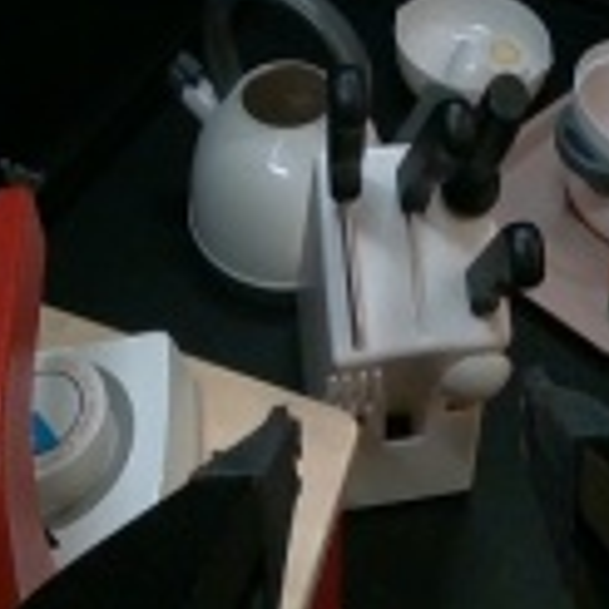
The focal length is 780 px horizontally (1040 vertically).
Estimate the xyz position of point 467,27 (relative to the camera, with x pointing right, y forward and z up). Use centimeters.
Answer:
(14.4, 67.2, 18.3)

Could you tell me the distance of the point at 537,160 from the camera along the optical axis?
582mm

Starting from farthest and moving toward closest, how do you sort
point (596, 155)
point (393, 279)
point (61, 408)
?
point (596, 155)
point (393, 279)
point (61, 408)

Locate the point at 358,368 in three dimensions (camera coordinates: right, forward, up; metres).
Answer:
(0.024, 0.331, -0.021)

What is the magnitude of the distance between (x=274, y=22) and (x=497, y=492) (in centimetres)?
41.4

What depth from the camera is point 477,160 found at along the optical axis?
12.44 inches

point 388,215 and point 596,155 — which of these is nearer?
point 388,215

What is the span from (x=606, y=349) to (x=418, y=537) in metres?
0.158

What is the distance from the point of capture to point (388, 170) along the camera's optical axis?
35.6cm

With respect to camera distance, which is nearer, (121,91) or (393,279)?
(393,279)

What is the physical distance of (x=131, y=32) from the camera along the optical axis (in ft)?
2.030

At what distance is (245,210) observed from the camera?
47.8 centimetres

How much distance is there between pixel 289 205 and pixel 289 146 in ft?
0.088

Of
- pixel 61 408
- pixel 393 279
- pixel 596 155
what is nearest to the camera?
pixel 61 408

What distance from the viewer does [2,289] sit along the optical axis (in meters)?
0.187

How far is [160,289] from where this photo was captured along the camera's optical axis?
515mm

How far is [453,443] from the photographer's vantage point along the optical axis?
38.9cm

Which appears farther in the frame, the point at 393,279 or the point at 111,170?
the point at 111,170

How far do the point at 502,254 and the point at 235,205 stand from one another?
0.717ft

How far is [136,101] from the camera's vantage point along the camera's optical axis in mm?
614

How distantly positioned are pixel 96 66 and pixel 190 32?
10.0 centimetres

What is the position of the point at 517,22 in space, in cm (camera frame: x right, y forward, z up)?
(18.5, 65.8, 18.4)

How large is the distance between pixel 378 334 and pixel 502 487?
5.43 inches
